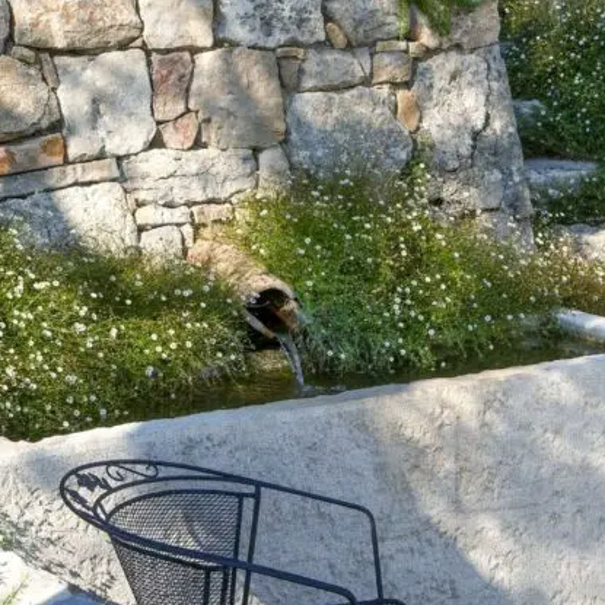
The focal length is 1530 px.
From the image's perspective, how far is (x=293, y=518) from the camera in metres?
4.67

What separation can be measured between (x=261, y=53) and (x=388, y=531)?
6.82ft

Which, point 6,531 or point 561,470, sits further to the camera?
point 561,470

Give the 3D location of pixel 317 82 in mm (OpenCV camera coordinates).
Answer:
(58, -879, 6123)

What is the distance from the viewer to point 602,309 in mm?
6259

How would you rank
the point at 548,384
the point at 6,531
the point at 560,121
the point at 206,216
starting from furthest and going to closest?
the point at 560,121
the point at 206,216
the point at 548,384
the point at 6,531

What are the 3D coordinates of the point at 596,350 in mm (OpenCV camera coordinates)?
(1060, 173, 5518)

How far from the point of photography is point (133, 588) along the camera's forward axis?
3850mm

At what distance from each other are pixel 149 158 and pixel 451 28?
4.77ft

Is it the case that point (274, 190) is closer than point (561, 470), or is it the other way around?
point (561, 470)

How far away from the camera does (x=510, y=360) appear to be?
5.34 m

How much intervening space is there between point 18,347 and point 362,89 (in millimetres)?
2022

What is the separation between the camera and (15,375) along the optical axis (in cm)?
473

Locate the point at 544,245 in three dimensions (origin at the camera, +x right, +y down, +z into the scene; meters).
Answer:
(1.06, -0.25, 6.71)

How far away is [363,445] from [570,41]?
12.9ft

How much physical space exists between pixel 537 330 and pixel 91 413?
178cm

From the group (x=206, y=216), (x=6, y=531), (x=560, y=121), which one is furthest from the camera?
(x=560, y=121)

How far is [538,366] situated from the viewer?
16.8 feet

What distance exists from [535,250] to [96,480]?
2.92 m

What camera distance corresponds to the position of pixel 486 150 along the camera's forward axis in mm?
6569

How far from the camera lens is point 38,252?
5.43 m

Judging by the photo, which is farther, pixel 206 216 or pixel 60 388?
pixel 206 216

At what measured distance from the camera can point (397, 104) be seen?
6.34m
